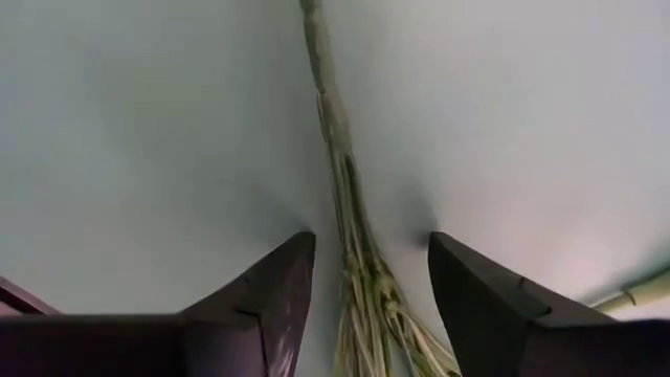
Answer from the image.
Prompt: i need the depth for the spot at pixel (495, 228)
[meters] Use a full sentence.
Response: The spot at pixel (495, 228) appears at a camera distance of 0.105 m.

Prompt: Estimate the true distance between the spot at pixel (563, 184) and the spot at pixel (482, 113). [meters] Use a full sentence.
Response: Measured point to point, the spot at pixel (563, 184) and the spot at pixel (482, 113) are 0.036 m apart.

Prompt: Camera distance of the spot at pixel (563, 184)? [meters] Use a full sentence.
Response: The spot at pixel (563, 184) has a depth from the camera of 0.097 m.

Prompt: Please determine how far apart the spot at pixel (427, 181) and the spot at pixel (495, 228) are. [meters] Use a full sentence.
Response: Between the spot at pixel (427, 181) and the spot at pixel (495, 228), the distance is 0.028 m.

